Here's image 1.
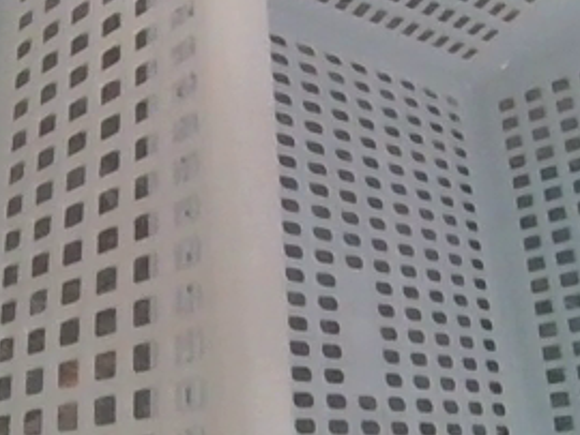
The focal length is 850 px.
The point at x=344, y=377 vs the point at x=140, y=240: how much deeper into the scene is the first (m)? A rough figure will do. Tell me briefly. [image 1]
Close to 0.12 m.
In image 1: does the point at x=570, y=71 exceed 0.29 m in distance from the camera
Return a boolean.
true
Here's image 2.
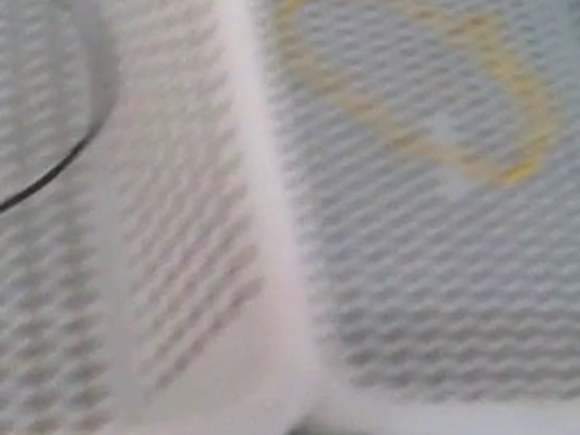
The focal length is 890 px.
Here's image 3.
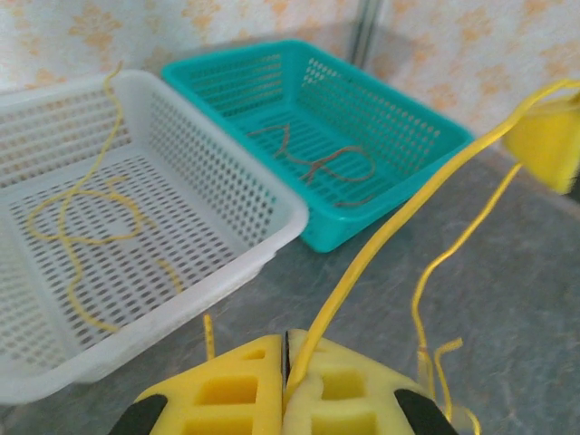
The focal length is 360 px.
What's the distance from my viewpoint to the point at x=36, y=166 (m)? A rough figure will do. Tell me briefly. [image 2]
0.35 m, roughly.
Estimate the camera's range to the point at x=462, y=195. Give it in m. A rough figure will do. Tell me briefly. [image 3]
Approximately 0.52 m.
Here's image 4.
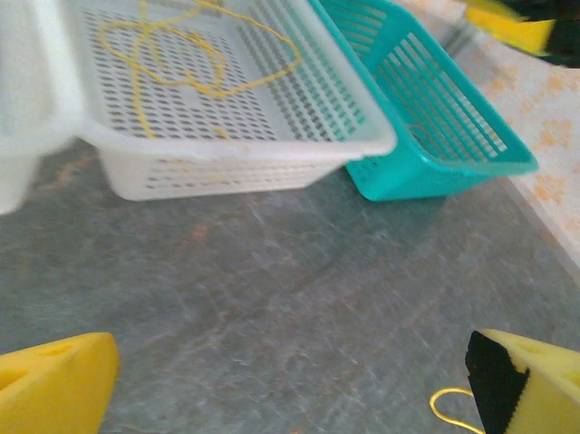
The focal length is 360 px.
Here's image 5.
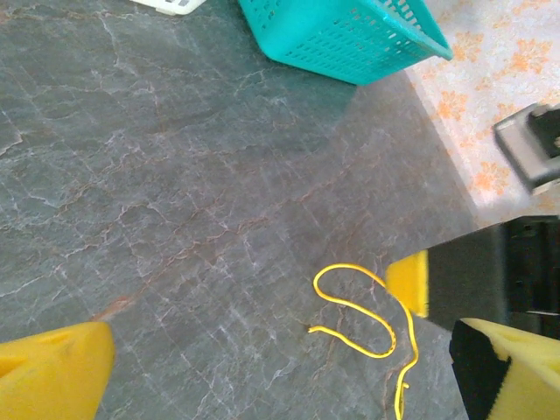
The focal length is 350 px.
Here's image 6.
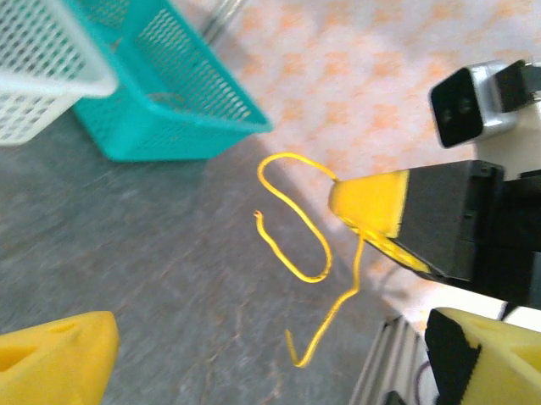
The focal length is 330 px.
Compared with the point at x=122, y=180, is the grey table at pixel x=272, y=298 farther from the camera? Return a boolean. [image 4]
true
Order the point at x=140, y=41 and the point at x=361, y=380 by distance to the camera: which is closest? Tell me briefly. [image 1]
Looks like the point at x=140, y=41.
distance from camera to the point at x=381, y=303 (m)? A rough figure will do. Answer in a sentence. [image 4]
The camera is 0.35 m from the point at x=381, y=303.
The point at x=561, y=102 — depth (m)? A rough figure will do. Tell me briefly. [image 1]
Close to 0.41 m.
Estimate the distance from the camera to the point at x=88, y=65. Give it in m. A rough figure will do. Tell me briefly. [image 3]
Roughly 0.44 m from the viewpoint.
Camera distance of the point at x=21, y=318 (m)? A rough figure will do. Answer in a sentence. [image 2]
The depth is 0.32 m.
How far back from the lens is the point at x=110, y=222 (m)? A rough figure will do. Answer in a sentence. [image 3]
The depth is 0.42 m.
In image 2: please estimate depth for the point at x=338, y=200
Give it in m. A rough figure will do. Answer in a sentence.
It's roughly 0.39 m from the lens.
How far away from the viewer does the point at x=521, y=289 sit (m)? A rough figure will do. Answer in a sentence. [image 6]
I'd estimate 0.14 m.
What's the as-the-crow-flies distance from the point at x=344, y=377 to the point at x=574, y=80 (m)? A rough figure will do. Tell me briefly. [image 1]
About 0.19 m apart.
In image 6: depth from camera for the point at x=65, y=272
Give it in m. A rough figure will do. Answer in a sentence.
It's 0.26 m away.
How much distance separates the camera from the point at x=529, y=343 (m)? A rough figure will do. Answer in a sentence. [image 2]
Its depth is about 0.38 m.
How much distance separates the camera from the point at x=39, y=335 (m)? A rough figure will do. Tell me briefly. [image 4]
Around 0.21 m.
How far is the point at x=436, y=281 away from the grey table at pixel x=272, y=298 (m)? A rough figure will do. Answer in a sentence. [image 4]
They're about 0.21 m apart.
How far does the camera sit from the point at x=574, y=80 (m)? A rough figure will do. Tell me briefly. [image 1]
0.41 m.
